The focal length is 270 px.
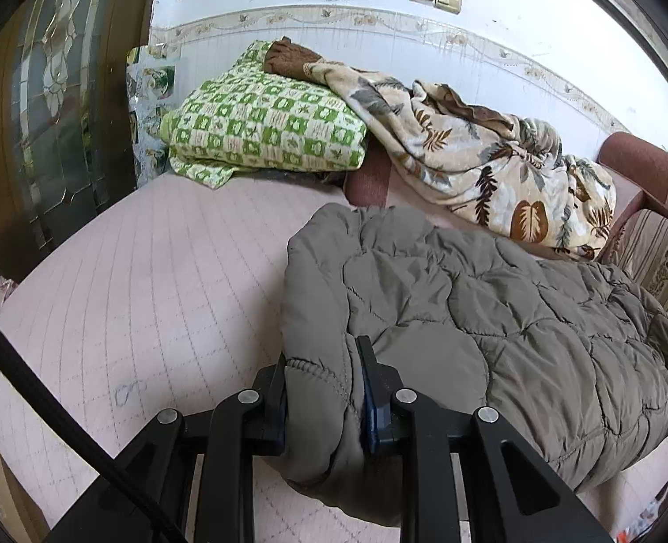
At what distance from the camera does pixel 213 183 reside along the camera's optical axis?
1.796 feet

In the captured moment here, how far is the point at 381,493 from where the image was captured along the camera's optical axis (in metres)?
0.072

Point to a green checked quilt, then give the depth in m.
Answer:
(263, 124), 0.494 m

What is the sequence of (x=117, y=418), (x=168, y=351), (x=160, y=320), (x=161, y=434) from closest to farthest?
1. (x=161, y=434)
2. (x=117, y=418)
3. (x=168, y=351)
4. (x=160, y=320)

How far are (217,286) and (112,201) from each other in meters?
0.840

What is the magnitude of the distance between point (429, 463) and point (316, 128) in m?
0.544

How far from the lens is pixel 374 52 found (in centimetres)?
64.6

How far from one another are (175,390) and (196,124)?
1.879 ft

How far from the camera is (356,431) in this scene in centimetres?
8.1

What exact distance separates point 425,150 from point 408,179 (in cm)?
8.0

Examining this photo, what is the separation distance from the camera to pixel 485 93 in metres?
0.651

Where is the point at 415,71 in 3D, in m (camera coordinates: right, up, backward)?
(0.259, 0.628, -0.662)

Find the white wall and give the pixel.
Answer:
(330, 36)

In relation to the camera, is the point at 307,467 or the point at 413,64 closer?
the point at 307,467

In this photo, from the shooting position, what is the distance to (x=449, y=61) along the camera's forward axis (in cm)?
61.8

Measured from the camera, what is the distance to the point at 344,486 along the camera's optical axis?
0.074 meters

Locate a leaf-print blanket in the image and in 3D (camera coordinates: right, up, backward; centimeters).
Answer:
(497, 164), at (40.2, 26.1, -54.2)

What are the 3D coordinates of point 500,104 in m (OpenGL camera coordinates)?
(0.560, 0.557, -0.659)

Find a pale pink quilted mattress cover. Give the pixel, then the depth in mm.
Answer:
(144, 288), 294 mm

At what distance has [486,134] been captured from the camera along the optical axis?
1.834 feet

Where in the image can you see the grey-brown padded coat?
(484, 314)

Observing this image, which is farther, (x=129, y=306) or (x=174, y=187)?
(x=174, y=187)
